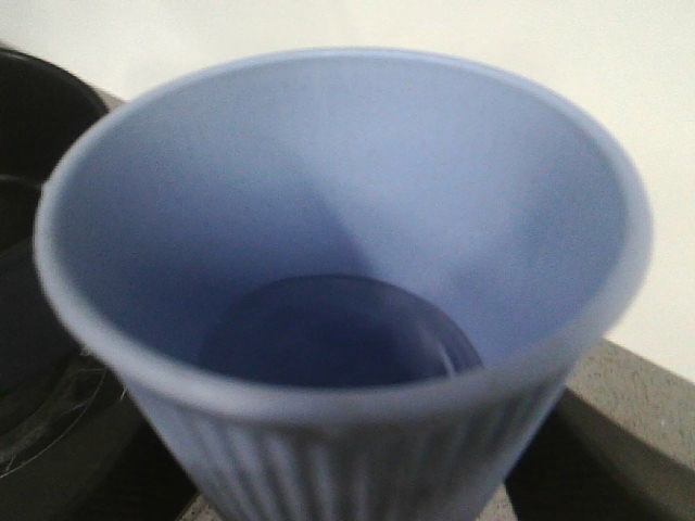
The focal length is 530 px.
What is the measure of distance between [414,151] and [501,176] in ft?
0.07

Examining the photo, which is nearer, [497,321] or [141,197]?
[141,197]

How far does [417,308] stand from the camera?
0.463 feet

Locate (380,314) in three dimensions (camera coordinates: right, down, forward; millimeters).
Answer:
(8, 18, 143)

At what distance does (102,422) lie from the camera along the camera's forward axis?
0.285 feet

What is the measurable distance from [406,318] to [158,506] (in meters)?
0.07

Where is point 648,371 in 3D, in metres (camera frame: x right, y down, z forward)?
(0.225, 0.093, 0.406)

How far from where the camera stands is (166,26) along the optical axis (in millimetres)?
454

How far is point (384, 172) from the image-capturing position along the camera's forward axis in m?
0.13

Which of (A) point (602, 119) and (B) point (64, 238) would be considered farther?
(A) point (602, 119)

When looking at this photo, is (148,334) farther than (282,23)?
No

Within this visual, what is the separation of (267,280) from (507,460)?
0.259 ft

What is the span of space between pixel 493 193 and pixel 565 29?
10.42 inches

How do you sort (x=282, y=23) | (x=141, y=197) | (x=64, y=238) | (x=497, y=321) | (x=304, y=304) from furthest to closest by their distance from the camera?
(x=282, y=23) > (x=304, y=304) > (x=497, y=321) > (x=141, y=197) > (x=64, y=238)

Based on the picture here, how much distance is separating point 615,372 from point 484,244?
340mm

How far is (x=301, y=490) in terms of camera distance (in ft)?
0.21

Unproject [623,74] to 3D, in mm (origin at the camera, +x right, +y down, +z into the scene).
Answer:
(165, -106, 326)

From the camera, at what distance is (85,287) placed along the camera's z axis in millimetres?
75

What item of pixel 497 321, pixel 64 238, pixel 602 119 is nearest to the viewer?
pixel 64 238

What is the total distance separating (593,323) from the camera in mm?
61

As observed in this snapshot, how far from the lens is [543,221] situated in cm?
10.1

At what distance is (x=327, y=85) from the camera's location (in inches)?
4.56

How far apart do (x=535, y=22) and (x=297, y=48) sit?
0.582ft
